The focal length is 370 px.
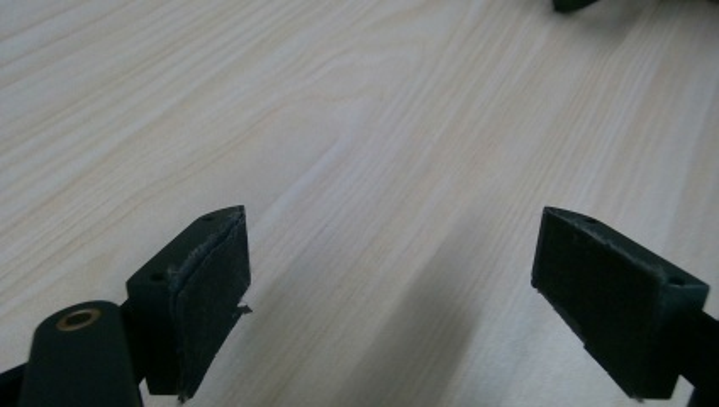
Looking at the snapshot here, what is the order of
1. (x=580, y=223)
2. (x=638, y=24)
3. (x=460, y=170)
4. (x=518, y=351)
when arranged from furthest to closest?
(x=638, y=24) → (x=460, y=170) → (x=518, y=351) → (x=580, y=223)

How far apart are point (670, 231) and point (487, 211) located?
0.238ft

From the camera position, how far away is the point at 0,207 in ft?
0.399

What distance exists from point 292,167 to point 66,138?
0.275 feet

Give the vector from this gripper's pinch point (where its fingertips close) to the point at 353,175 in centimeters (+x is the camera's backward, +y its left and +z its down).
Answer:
(-2.6, 1.2, -1.8)

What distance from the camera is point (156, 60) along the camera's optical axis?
15.6 centimetres

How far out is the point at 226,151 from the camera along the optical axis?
0.139 meters

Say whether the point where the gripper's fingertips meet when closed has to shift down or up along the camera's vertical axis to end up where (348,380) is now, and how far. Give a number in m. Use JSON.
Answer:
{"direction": "down", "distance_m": 0.045}

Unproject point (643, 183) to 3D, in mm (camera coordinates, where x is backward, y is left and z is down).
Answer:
(-150, -116, -8)

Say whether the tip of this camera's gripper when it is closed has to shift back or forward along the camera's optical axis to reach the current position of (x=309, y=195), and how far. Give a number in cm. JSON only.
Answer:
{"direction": "forward", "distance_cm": 2.1}

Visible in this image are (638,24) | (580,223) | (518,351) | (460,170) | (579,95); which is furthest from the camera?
(638,24)

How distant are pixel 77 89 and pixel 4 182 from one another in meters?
0.044

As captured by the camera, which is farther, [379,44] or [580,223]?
[379,44]

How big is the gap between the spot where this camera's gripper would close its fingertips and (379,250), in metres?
0.017

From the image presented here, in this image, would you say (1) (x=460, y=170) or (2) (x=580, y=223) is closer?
(2) (x=580, y=223)

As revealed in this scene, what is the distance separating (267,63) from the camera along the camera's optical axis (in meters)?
0.161

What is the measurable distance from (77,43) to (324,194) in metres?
0.128

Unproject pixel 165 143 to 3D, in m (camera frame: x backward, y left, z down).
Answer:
(-0.138, 0.073, -0.023)

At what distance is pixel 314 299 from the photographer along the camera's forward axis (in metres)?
0.118

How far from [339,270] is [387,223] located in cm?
2.4

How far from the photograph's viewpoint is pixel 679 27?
0.646 feet

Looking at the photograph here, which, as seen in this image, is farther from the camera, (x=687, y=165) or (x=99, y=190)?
(x=687, y=165)

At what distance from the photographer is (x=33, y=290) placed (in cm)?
11.2

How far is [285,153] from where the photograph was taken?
5.56 inches

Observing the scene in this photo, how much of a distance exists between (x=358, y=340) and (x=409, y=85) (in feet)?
0.355

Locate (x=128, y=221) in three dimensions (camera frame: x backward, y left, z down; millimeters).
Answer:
(-124, 78, 6)

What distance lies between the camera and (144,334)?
6.3 centimetres
